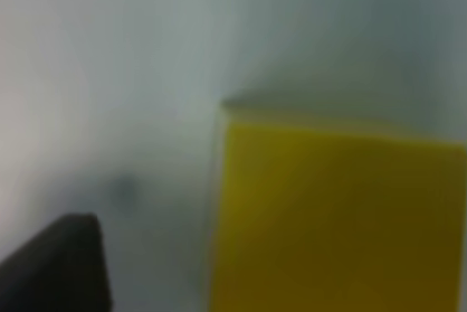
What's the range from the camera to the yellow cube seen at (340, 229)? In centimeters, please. ~10 centimetres.
